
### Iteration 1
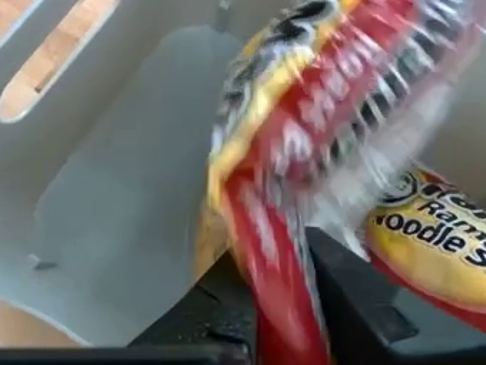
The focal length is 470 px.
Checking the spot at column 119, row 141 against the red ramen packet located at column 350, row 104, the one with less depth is the red ramen packet located at column 350, row 104.
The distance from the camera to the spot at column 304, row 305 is 7.8 cm.
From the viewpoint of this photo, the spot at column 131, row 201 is 18.5 cm away.
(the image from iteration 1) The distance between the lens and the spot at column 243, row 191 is 8.4 cm.
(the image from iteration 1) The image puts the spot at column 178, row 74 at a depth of 19.5 cm.

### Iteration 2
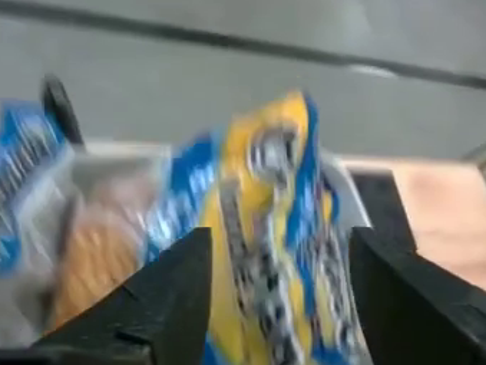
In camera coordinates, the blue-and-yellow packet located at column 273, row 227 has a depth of 14.5 cm.
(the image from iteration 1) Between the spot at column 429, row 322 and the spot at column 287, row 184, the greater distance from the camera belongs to the spot at column 287, row 184.
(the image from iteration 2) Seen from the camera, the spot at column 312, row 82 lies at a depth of 168.2 cm.
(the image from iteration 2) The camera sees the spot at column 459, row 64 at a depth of 203.0 cm.
